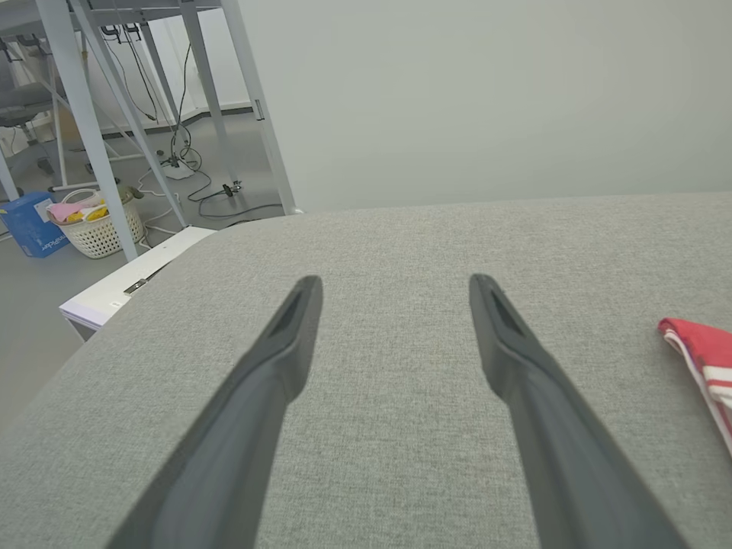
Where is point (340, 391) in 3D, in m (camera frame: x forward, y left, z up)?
(0.237, 0.016, -0.074)

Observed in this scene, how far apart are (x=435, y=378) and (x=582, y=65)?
0.52 metres

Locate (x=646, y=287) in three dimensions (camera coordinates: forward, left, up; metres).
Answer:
(0.257, -0.202, -0.010)

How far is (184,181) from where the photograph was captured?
1886 millimetres

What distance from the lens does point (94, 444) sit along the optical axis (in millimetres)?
240

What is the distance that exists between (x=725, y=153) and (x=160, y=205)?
180.6 centimetres

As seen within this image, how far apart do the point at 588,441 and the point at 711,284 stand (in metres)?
0.28

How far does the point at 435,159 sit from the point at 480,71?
0.501ft

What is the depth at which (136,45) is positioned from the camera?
2.20 m

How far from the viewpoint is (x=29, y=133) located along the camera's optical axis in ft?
7.64

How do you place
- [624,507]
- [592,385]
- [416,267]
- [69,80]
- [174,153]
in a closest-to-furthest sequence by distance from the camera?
[624,507] → [592,385] → [416,267] → [69,80] → [174,153]

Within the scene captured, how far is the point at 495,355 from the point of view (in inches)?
3.39

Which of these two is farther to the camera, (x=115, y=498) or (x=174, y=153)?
(x=174, y=153)

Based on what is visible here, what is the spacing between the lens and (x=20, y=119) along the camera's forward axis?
1.97 meters

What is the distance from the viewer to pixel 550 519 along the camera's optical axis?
0.196ft

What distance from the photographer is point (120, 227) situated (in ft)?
3.48

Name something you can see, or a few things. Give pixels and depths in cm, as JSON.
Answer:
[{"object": "white wicker basket", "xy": [97, 229], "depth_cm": 128.0}, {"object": "blue box", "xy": [32, 225], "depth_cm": 137.2}]

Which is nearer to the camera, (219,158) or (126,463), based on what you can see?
(126,463)
